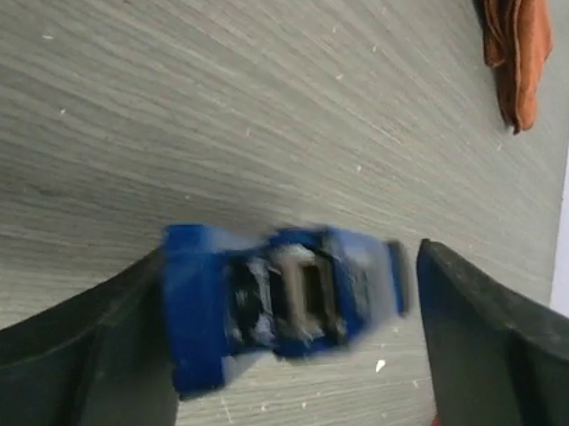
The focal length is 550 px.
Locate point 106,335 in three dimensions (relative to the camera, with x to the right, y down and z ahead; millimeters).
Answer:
(-27, 19, 86)

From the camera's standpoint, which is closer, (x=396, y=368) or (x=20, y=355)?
(x=20, y=355)

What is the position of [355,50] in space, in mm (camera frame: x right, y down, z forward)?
(40, -90, 298)

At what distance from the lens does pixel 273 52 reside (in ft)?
0.798

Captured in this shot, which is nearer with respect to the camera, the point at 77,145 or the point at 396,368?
the point at 77,145

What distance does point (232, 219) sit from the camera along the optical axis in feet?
0.762

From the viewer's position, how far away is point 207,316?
0.332 ft

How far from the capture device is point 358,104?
304 mm

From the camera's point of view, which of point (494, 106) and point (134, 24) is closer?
point (134, 24)

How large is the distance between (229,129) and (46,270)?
9.1 centimetres

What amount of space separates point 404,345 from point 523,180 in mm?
314

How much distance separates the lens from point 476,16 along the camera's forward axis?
1.440 feet

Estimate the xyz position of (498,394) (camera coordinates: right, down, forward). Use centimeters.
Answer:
(3.3, 2.8, 8.5)

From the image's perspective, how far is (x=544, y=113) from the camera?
2.147ft

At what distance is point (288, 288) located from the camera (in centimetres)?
11.6

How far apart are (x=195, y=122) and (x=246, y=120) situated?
29 mm

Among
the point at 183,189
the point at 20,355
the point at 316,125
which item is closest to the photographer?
the point at 20,355

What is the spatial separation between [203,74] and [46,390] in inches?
6.40

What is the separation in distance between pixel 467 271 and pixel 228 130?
0.135m

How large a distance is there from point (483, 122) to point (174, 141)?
349 millimetres

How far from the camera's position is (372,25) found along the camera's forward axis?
1.014 ft

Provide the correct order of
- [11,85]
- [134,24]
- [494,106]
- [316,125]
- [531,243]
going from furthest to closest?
1. [531,243]
2. [494,106]
3. [316,125]
4. [134,24]
5. [11,85]

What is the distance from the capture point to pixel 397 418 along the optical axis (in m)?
0.380
